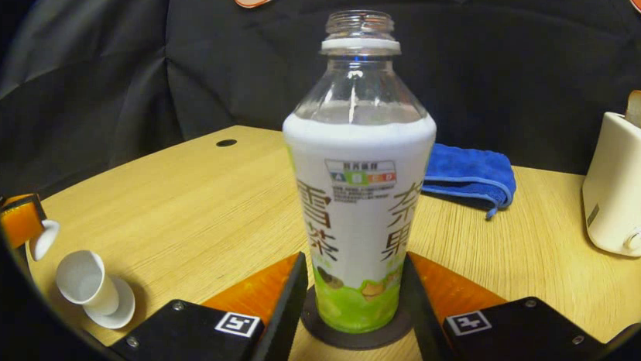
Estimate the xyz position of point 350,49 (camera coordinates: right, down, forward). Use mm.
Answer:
(10, -53, 77)

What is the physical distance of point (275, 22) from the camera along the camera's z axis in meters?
0.468

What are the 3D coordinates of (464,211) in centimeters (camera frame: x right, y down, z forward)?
(17.9, 4.9, 27.6)

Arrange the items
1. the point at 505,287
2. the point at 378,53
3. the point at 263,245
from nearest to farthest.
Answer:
1. the point at 378,53
2. the point at 505,287
3. the point at 263,245

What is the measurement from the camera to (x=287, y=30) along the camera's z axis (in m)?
0.467

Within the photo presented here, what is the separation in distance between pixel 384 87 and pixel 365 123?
0.064ft

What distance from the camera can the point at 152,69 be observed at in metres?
0.683

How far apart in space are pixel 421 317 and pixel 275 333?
64 millimetres

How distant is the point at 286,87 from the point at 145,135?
2.061 ft

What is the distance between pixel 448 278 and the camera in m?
0.111

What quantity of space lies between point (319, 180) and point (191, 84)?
2.824 ft

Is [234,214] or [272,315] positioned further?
[234,214]

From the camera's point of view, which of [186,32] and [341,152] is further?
[186,32]

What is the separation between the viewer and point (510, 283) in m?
0.160

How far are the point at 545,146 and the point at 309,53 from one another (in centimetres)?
53.2

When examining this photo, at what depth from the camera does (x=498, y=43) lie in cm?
27.5

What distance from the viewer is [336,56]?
8.1 centimetres

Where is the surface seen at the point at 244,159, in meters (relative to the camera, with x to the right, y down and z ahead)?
(-0.153, -0.045, 0.478)

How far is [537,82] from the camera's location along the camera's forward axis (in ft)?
0.892

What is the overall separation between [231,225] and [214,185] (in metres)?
0.128

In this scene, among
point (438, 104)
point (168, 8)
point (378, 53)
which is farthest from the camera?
point (168, 8)

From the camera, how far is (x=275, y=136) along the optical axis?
23.21 inches

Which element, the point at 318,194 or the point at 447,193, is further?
the point at 447,193
